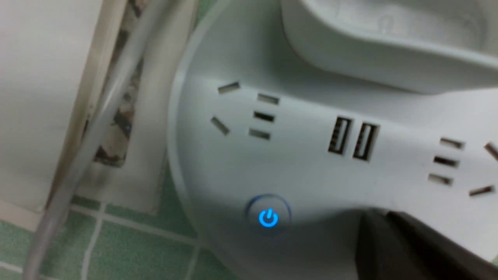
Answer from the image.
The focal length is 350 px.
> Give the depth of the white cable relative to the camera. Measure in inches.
5.0 inches.
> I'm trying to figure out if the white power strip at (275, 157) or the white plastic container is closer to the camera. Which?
The white plastic container.
